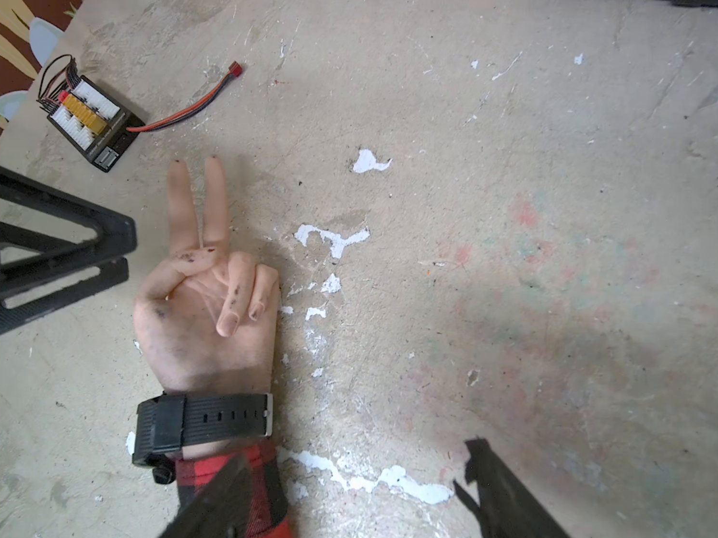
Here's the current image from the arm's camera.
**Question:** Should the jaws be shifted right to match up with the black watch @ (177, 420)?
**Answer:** No.

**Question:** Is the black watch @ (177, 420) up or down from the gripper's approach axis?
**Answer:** Down.

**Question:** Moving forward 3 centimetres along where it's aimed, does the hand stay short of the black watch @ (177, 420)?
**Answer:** Yes.

